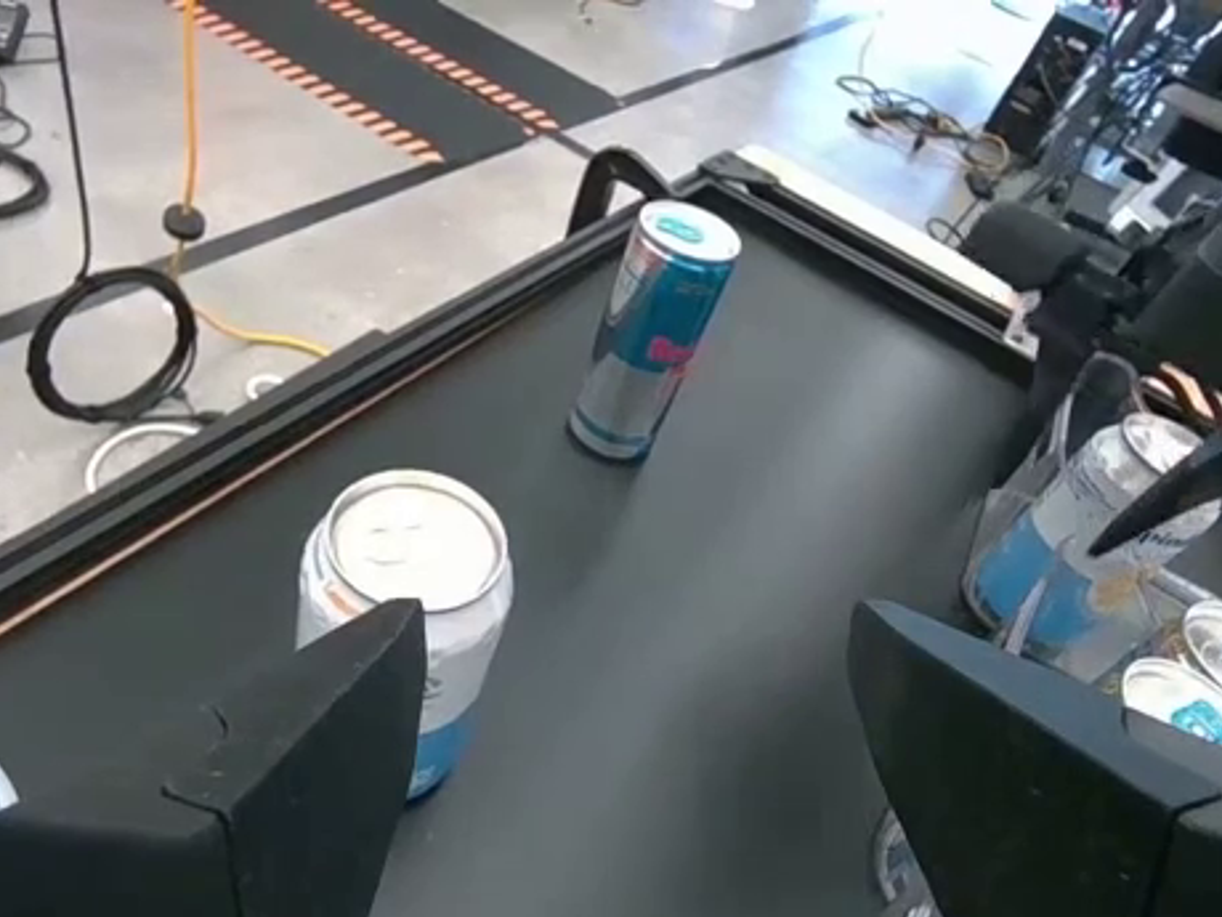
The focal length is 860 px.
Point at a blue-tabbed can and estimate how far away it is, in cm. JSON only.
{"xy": [681, 251], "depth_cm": 41.1}
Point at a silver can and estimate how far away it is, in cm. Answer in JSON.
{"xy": [410, 535], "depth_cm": 26.0}
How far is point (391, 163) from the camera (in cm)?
243.6
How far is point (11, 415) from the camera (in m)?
1.47
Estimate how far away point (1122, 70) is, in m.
3.33
